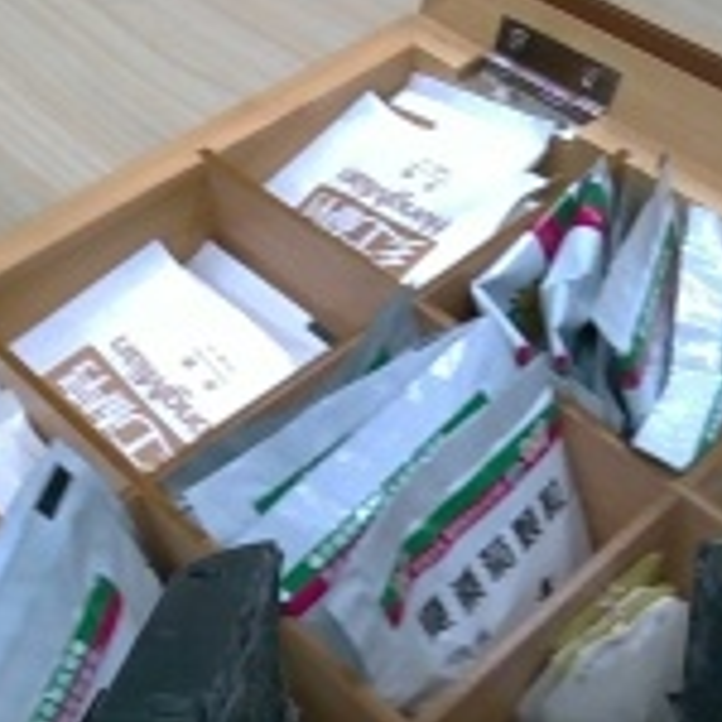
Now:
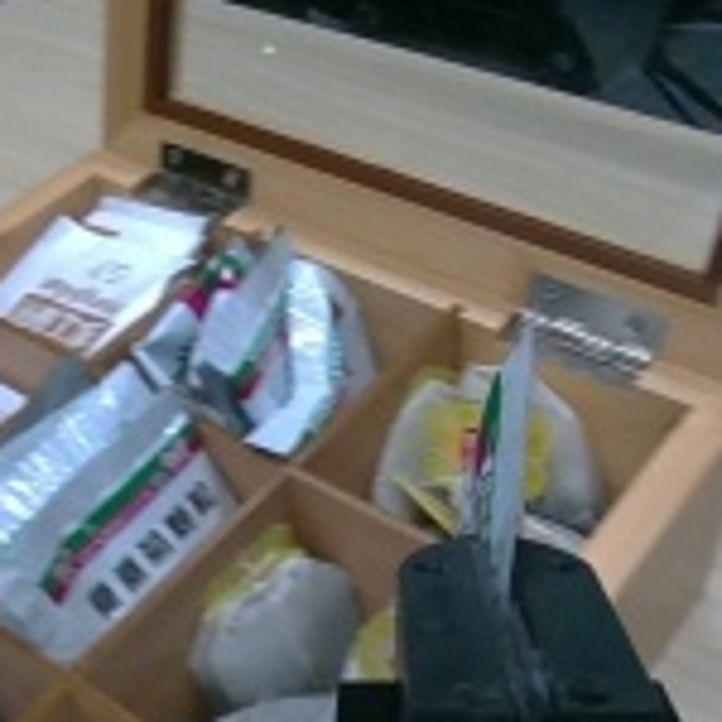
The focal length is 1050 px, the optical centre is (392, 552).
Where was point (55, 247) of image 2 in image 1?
[356, 130]
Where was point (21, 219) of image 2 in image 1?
[326, 89]
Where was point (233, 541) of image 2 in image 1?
[607, 571]
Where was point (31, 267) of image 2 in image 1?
[326, 150]
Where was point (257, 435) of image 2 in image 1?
[641, 435]
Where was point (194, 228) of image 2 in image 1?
[537, 135]
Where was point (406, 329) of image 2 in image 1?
out of view
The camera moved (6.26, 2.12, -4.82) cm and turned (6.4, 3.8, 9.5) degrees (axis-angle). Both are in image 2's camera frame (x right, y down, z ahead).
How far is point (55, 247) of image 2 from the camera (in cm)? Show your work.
In image 1: (356, 130)
Lens distortion: small
With the camera's turn undone = (356, 130) rotated by (-6.4, -3.8, -9.5) degrees = (231, 275)
Parallax in x = 231 - 55 = 176 px
Pixels from centre = 231 - 392 = -161 px
Depth = (focal length * move right - pixels from centre * move ahead) / parallax = (1050 * 6.26 - (-161) * (-4.82)) / 176 = (6573 - 776.02) / 176 = 5796.98 / 176 = 32.9 cm
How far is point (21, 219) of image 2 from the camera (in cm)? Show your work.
In image 1: (326, 89)
Lens distortion: small
With the camera's turn undone = (326, 89) rotated by (-6.4, -3.8, -9.5) degrees = (196, 241)
Parallax in x = 196 - 21 = 175 px
Pixels from centre = 196 - 392 = -196 px
Depth = (focal length * move right - pixels from centre * move ahead) / parallax = (1050 * 6.26 - (-196) * (-4.82)) / 175 = (6573 - 944.72) / 175 = 5628.28 / 175 = 32.2 cm
